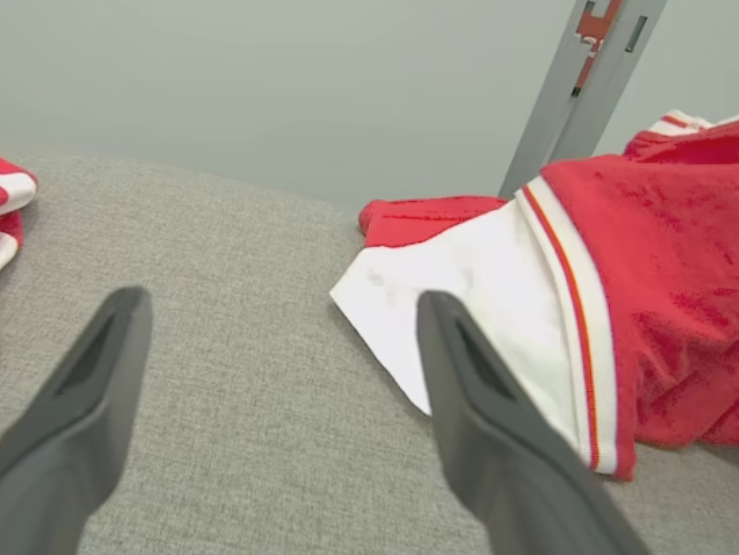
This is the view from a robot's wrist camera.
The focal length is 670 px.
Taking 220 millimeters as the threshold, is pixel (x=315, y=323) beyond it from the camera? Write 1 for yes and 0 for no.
1
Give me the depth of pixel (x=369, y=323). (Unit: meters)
0.312 meters
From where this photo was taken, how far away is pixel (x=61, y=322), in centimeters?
27.3 centimeters
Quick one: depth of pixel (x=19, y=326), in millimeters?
264 millimeters
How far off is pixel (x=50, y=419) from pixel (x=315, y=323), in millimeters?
247 millimeters
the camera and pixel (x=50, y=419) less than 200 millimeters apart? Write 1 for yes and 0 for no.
1
